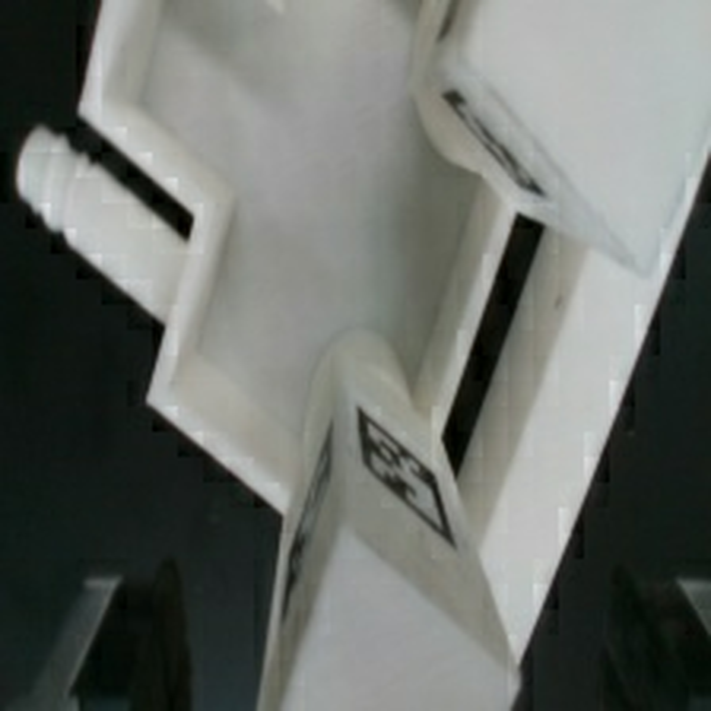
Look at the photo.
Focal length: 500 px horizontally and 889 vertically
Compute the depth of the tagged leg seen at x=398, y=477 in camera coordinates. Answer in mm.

97 mm

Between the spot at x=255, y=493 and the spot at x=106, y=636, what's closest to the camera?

the spot at x=106, y=636

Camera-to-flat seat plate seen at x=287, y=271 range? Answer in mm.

151 mm

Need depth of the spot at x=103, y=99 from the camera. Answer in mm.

122 mm

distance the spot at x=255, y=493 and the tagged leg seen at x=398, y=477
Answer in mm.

80 mm

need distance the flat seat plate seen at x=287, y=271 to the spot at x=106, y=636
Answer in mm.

90 mm

